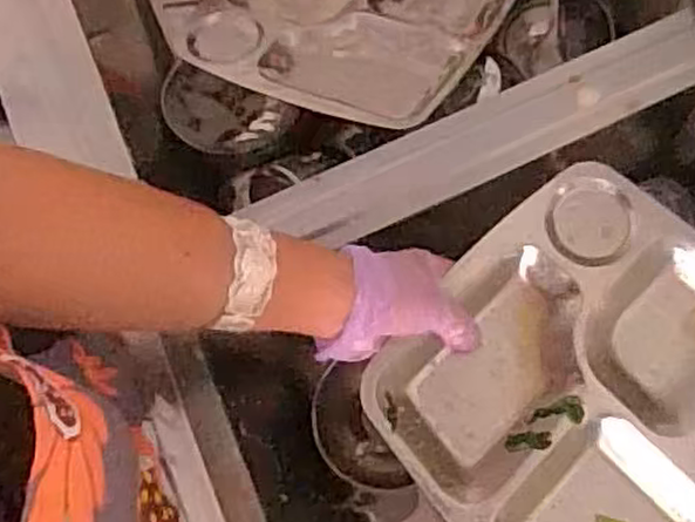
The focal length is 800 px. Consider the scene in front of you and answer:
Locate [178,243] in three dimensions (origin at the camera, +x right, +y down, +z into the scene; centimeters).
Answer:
(-8.1, -0.9, 41.1)

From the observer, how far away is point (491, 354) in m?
0.531

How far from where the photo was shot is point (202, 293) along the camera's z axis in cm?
42.0

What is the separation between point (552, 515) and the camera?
50.4cm

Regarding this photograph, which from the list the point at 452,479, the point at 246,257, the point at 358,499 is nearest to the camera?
the point at 246,257

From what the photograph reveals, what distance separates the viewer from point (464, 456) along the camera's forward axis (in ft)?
1.703

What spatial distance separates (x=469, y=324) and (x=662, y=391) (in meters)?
0.138

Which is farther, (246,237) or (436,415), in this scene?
(436,415)

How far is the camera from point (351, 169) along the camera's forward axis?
0.541 m

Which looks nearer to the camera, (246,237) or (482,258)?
(246,237)

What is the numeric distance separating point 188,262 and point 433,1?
43.2 cm

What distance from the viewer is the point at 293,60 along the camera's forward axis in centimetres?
68.6

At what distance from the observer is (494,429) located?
52.0 cm

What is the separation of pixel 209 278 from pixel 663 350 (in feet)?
0.985

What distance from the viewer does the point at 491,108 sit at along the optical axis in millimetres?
528

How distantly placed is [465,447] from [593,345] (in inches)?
4.24

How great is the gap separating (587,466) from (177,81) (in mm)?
499

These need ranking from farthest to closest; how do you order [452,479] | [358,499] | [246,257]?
[358,499]
[452,479]
[246,257]

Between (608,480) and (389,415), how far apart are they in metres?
0.147

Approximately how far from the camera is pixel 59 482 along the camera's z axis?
0.777ft

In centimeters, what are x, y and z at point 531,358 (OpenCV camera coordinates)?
(12.2, 6.5, 52.5)

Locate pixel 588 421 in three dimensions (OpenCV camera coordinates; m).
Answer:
(0.156, 0.104, 0.506)
